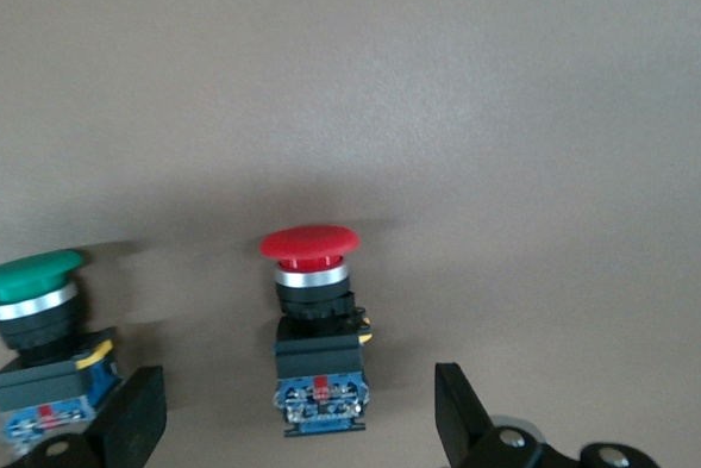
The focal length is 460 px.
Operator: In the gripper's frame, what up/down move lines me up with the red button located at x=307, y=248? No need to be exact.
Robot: Up by 4 cm
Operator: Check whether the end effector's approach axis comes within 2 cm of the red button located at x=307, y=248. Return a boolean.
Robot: False
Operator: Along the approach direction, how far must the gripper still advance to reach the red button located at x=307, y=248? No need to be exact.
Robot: 2 cm
